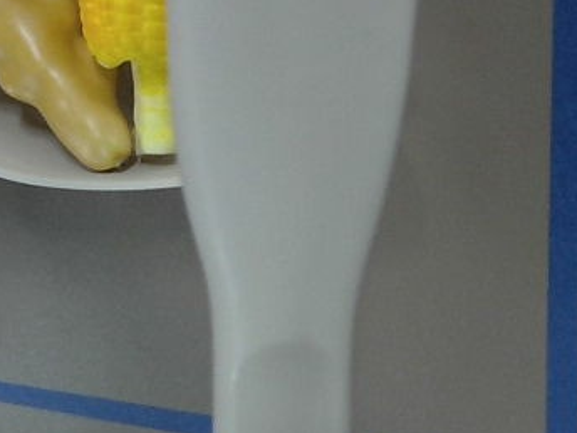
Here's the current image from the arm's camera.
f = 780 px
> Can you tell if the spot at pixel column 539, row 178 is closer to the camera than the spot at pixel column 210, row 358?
Yes.
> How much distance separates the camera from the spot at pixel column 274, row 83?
Depth: 10.2 centimetres.
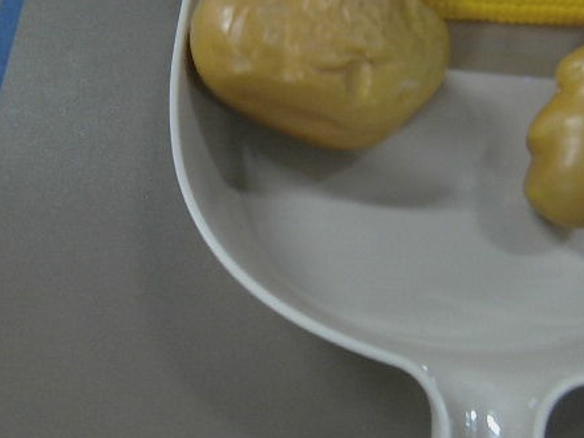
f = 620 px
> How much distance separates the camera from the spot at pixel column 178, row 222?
Depth: 25.4 centimetres.
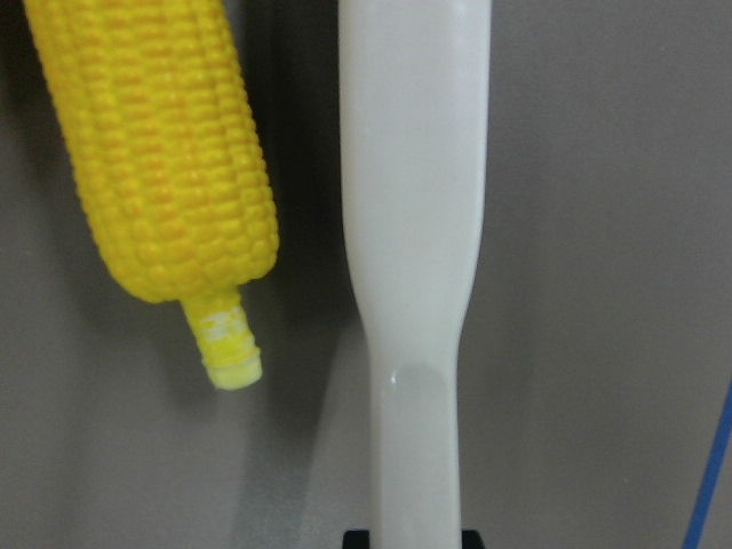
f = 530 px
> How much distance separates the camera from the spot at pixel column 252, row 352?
Depth: 16.7 centimetres.
